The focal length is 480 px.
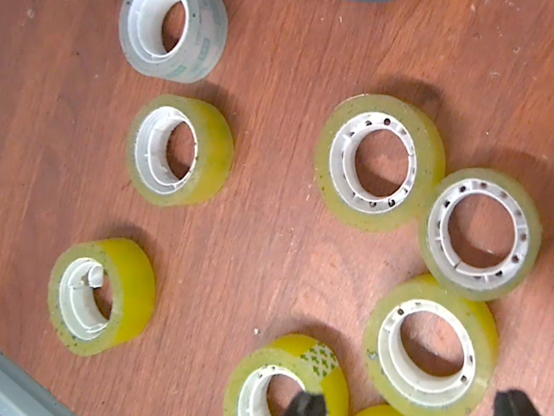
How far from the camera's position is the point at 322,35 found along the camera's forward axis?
0.667ft

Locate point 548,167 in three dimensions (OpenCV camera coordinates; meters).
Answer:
(0.096, -0.012, 0.154)

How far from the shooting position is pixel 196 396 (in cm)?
25.1

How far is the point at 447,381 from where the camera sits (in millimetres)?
173

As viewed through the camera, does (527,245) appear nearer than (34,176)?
Yes

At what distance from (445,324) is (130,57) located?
0.175 metres

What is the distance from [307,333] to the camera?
0.707 feet

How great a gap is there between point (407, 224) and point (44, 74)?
221mm

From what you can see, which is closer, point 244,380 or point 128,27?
point 244,380

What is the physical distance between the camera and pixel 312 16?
0.206 m

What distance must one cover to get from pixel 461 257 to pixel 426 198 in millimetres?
29

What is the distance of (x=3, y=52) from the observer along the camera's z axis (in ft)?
1.057

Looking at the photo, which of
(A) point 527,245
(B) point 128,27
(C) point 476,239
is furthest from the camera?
(B) point 128,27

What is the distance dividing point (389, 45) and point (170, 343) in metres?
0.165

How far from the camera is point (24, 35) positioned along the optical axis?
31.2 cm

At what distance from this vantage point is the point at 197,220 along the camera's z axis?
246 mm

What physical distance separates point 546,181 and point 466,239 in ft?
0.120

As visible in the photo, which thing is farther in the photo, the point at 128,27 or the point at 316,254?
the point at 128,27

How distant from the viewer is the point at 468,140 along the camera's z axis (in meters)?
0.170

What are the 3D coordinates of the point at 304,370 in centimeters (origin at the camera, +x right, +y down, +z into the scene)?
(1.3, 5.7, 19.6)

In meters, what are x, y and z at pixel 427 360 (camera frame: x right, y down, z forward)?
(0.059, 0.055, 0.185)

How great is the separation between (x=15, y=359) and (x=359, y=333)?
8.12 inches

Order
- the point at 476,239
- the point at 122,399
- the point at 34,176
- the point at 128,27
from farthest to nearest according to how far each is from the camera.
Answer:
the point at 34,176 > the point at 122,399 > the point at 128,27 > the point at 476,239
